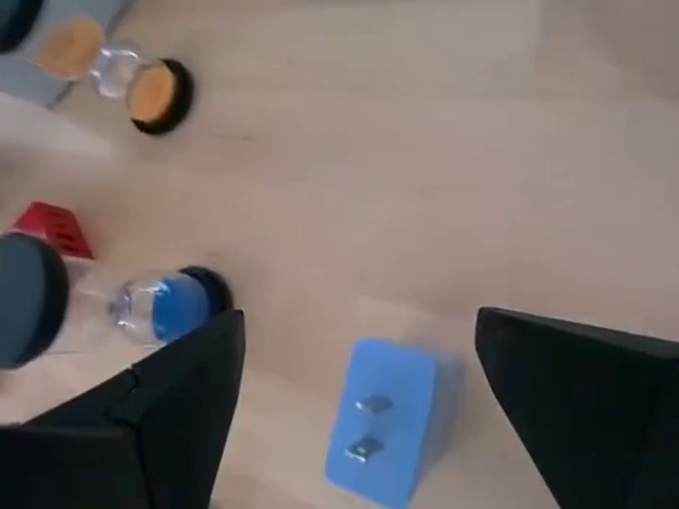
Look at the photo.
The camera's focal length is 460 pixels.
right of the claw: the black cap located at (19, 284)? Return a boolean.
False
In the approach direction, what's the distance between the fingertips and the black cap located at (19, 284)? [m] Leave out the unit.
0.040
